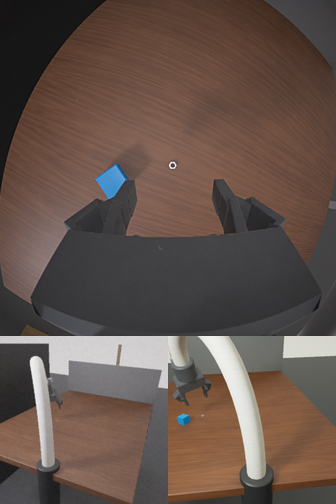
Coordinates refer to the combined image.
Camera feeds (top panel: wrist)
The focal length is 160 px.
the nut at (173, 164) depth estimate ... 24.0 cm.
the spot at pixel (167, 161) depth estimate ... 23.8 cm.
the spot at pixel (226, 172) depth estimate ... 25.6 cm.
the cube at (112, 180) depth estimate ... 19.3 cm.
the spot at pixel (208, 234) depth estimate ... 25.2 cm.
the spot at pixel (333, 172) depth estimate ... 33.5 cm.
